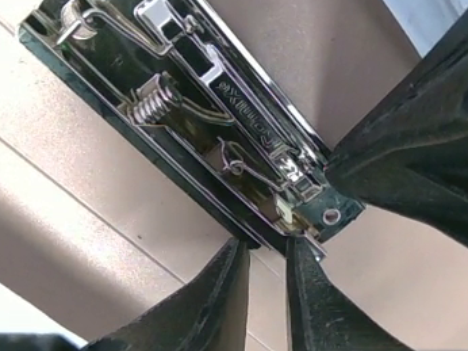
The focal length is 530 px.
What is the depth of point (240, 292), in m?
0.118
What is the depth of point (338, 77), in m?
0.139
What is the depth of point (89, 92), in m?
0.124
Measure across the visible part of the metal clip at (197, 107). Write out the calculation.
Physical size ≈ 3.6 cm
Endpoints: (149, 156), (251, 54)
Apparent size = √((251 − 149)² + (156 − 54)²) = 144 px
